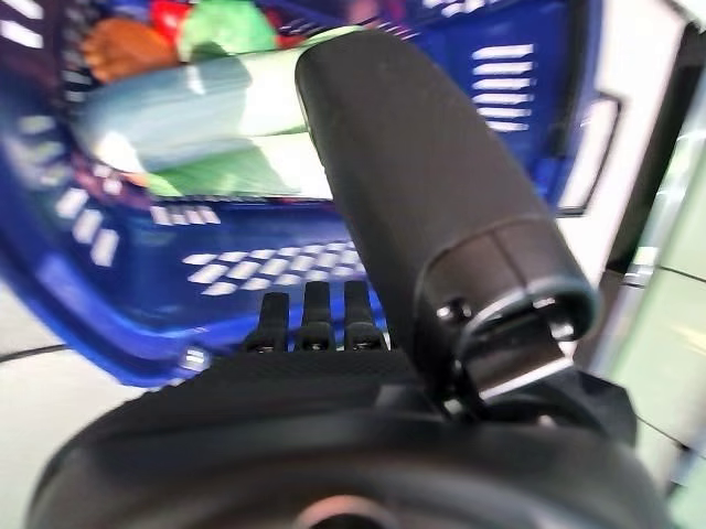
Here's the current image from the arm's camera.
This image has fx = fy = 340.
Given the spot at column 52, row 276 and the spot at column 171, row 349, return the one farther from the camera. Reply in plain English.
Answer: The farther one is the spot at column 171, row 349.
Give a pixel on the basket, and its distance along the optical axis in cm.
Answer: column 167, row 277, 23.9 cm
